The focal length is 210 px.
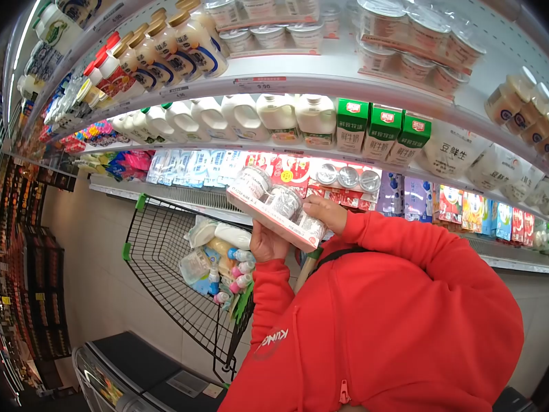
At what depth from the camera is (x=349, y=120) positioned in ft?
1.466

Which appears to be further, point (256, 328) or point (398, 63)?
point (256, 328)

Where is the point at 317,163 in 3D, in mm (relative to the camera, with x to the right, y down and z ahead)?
(150, -151, 726)

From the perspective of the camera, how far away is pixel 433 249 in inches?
11.60

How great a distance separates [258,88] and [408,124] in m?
0.336

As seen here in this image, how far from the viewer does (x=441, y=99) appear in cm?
26.4

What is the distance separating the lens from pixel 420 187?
730 millimetres

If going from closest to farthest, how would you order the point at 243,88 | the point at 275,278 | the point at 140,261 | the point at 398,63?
the point at 398,63 < the point at 243,88 < the point at 275,278 < the point at 140,261

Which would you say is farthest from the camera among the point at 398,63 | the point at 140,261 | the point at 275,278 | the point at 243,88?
the point at 140,261

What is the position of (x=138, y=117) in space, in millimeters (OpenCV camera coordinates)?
(-516, -341, 633)

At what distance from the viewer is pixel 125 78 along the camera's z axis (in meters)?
0.369

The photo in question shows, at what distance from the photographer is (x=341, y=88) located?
0.349 m

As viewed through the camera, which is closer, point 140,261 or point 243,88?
point 243,88

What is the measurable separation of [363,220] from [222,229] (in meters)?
0.646

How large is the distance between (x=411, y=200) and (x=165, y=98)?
3.022 ft

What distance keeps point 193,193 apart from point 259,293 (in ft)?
2.882

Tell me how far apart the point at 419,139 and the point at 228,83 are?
447 mm

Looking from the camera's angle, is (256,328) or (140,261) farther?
(140,261)

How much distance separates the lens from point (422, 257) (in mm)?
311

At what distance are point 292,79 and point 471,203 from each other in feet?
2.762

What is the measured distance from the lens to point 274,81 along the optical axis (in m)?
0.346

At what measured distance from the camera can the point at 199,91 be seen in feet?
1.303

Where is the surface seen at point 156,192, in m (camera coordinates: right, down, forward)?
(-0.738, -0.094, 1.185)
